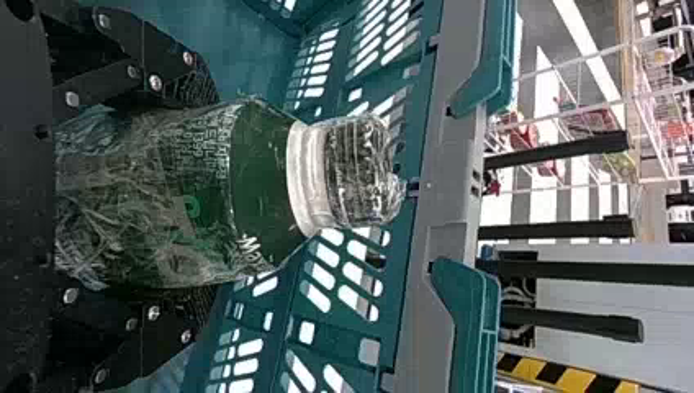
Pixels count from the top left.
What's the camera's distance to pixel 488,41, in cm? Number only.
19
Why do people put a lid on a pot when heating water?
The lid traps heat and steam, so the water boils sooner.
What's the distance to pixel 416,154 from the camera position, in cm? Number only.
20
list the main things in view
gripper, clear-wrapped item, teal crate, white wire racks, black bars, hazard stripe
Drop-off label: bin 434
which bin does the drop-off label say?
The label says bin 434.
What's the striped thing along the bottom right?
It's a strip of yellow and black hazard marking.
What is the depth value of pixel 496,85, in cm? Number only.
17
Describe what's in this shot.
A black gripper is holding a plastic-wrapped item with a dark green label over a teal slotted crate, with wire racks in the background.
